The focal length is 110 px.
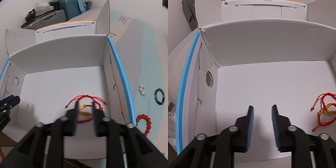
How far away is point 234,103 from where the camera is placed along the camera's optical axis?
0.217m

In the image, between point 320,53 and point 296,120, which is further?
point 320,53

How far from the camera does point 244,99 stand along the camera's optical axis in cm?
22.0

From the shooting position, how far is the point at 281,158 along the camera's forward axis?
0.161m

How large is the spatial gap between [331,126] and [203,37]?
32.7 cm

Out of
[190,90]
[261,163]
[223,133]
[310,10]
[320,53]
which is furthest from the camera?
[310,10]

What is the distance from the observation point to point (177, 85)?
0.250 m

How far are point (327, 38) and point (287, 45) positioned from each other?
0.339ft

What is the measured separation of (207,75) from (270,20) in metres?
0.153

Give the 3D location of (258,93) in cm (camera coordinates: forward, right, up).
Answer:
(22.4, 1.3, -2.0)

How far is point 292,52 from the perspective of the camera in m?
0.227

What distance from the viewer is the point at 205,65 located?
18.5 cm

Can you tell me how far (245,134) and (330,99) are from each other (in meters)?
0.233

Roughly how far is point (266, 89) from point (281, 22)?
0.139m

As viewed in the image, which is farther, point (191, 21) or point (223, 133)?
point (191, 21)

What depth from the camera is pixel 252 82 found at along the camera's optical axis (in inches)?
9.28

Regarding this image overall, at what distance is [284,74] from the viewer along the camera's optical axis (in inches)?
9.51

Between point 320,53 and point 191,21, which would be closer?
point 320,53

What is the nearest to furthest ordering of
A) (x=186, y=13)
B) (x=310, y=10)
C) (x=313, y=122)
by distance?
(x=313, y=122) < (x=310, y=10) < (x=186, y=13)

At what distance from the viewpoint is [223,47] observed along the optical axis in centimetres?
20.0

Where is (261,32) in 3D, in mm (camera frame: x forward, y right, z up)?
(176, 15, 94)

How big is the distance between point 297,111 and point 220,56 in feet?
0.669

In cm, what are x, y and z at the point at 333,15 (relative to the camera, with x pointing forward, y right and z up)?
(18.8, 22.9, 20.1)
